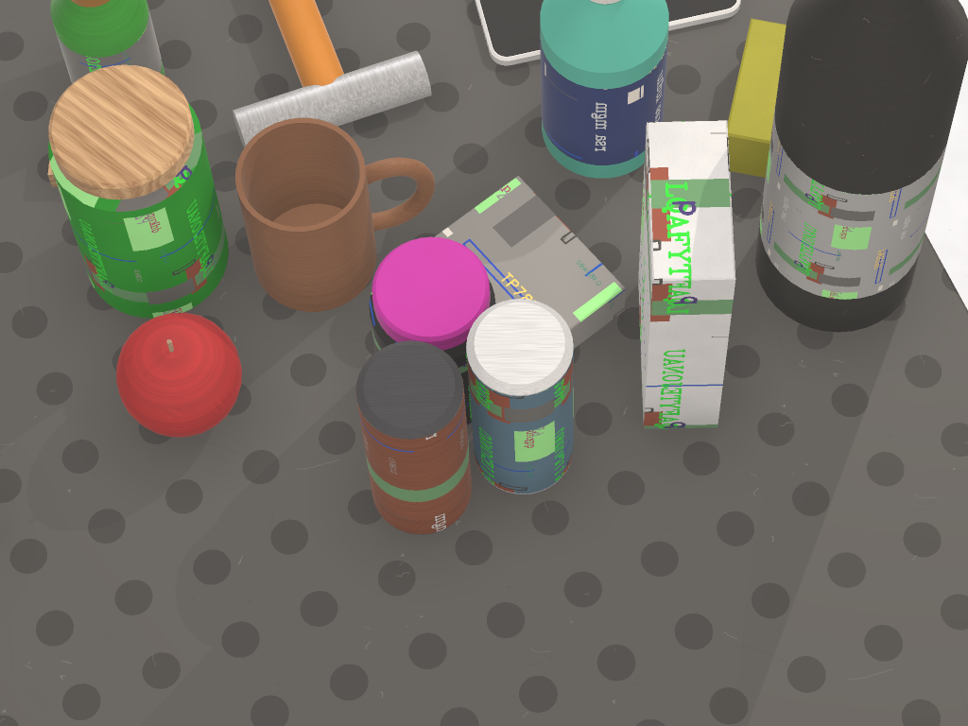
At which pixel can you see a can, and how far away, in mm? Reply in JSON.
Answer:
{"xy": [415, 436], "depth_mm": 1331}

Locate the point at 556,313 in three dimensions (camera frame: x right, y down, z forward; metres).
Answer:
(0.036, -0.025, 1.357)

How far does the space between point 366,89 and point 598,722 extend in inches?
15.20

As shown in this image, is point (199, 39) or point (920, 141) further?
point (199, 39)

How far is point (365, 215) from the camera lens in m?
1.46

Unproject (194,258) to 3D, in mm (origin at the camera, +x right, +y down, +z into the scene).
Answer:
(-155, -56, 1463)

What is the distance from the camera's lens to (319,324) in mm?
1505

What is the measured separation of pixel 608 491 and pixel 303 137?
0.25 meters

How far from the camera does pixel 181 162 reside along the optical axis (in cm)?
138.8

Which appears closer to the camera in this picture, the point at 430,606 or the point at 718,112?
the point at 430,606

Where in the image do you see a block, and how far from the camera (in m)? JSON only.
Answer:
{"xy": [755, 98], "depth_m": 1.512}

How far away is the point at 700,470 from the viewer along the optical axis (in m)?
1.46

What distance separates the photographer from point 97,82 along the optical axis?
1.40 metres

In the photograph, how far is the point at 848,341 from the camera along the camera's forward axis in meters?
1.49

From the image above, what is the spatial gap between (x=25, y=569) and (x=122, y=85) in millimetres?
262

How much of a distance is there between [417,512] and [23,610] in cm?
21.5

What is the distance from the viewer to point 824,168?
1343 mm

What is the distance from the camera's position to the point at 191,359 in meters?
1.43

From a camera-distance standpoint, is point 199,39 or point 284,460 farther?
point 199,39
